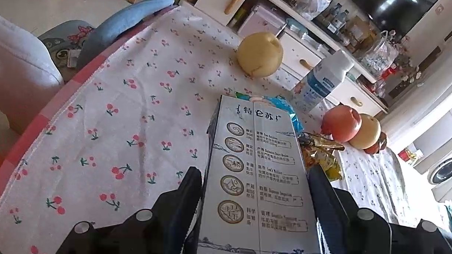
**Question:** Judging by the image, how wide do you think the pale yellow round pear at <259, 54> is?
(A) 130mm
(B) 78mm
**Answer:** (B) 78mm

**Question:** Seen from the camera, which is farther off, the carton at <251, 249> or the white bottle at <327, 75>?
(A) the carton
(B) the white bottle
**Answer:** (B) the white bottle

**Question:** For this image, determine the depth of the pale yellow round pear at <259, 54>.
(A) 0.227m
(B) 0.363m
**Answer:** (B) 0.363m

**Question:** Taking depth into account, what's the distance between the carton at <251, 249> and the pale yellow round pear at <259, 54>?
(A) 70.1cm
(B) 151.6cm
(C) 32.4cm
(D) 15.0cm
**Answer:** (C) 32.4cm

